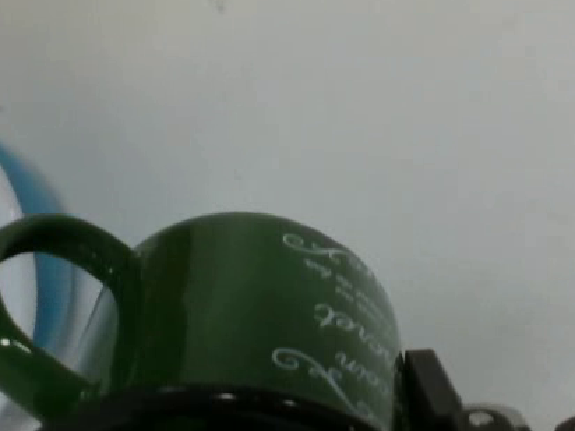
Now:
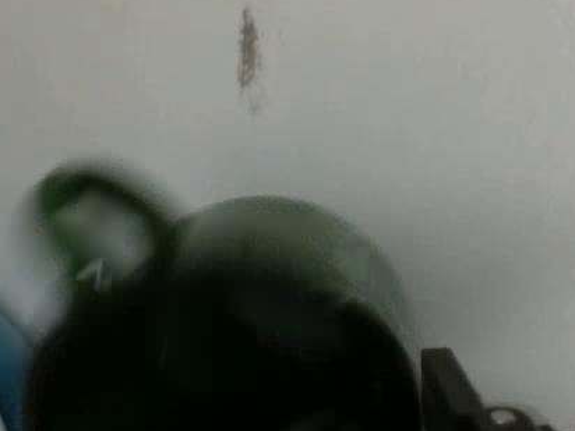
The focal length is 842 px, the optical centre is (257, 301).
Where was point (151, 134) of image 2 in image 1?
[143, 31]
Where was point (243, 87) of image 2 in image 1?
out of view
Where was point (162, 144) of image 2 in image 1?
[151, 38]
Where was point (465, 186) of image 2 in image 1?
[372, 64]
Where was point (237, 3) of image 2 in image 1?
out of view
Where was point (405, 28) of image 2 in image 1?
out of view
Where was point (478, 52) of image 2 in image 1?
out of view
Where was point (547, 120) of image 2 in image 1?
[431, 11]
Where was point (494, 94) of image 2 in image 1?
out of view
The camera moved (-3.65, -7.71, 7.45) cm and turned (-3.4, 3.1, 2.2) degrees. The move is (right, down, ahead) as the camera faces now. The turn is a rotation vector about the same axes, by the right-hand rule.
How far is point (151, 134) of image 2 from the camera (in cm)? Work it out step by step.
In image 1: (143, 31)
Lens distortion: small
With the camera's turn undone = (143, 31) rotated by (3.4, -3.1, -2.2) degrees = (82, -22)
Parallax in y = -22 - 134 = -156 px
Pixels from centre = -22 - 301 = -323 px
Depth = (focal length * move down - pixels from centre * move ahead) / parallax = (842 * (-7.71) - (-323) * 7.45) / (-156) = (-6491.82 - (-2406.35)) / (-156) = -4085.47 / (-156) = 26.2 cm
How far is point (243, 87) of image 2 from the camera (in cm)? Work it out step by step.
In image 1: out of view, so can't triangulate
Estimated depth ~ 25.1 cm
